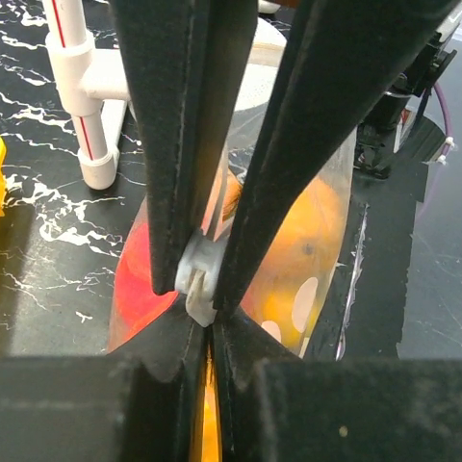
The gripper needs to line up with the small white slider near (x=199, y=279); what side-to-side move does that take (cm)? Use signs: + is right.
-0.1
